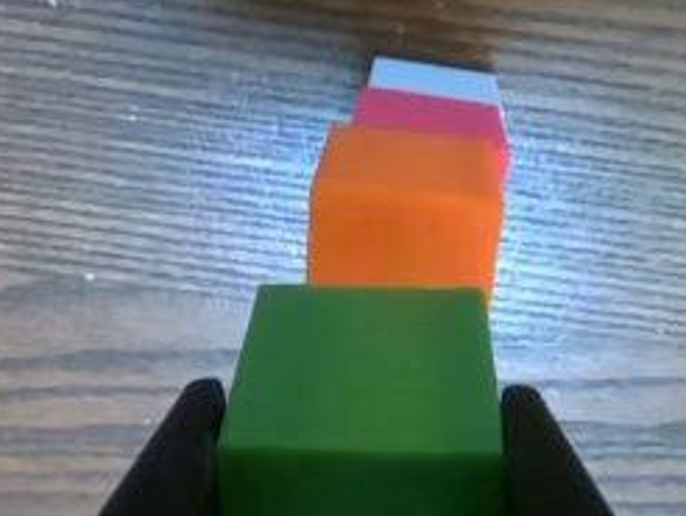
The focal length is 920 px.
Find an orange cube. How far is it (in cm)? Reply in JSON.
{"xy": [408, 221], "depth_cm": 12.9}
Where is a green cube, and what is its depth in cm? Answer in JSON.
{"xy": [366, 481], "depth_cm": 8.2}
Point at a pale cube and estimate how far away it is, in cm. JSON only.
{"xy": [430, 82], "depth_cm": 18.1}
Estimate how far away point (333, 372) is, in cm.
9.2
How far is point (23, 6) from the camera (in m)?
0.196
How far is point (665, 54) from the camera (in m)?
0.190
